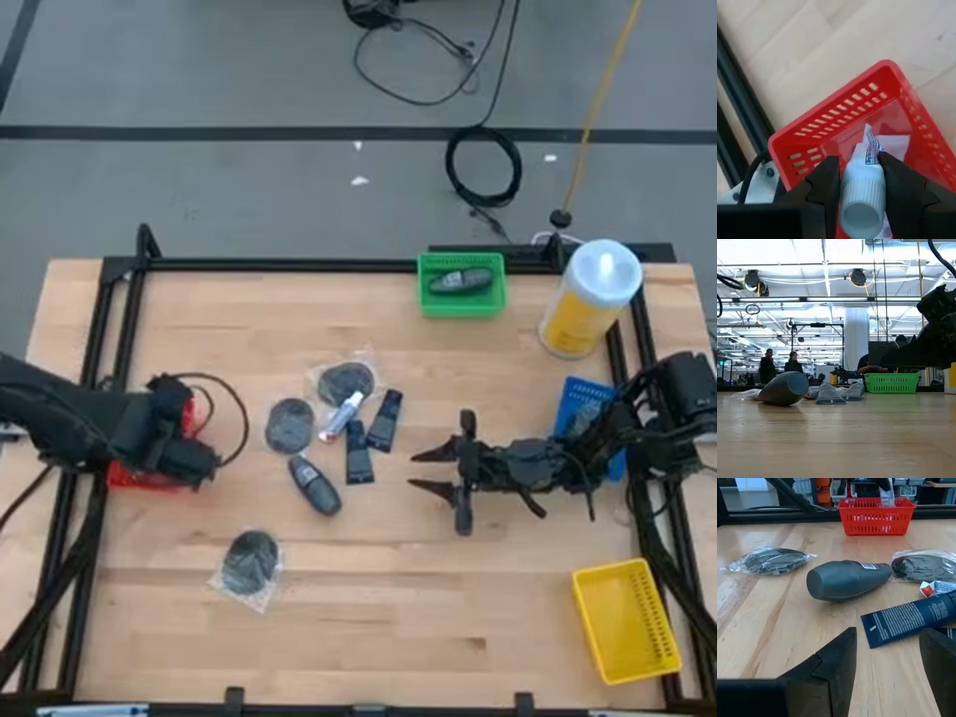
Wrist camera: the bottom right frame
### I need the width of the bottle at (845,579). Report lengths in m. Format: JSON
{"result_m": 0.044}

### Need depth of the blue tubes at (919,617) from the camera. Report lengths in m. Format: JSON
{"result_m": 0.203}

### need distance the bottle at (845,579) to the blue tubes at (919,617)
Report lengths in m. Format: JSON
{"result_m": 0.086}

